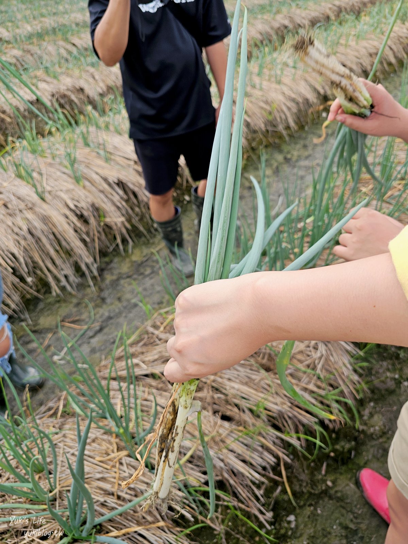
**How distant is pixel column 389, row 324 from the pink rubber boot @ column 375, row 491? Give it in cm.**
Roughly 64.1 cm in a straight line.

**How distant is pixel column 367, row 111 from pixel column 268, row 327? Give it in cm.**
Roughly 56.5 cm in a straight line.

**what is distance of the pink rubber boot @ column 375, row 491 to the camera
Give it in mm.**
963 mm or so.

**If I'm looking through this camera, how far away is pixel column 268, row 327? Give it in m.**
0.552 m, roughly.

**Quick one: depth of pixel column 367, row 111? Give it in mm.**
874 mm, roughly.

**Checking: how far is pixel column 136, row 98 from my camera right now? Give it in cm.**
Its depth is about 123.9 cm.

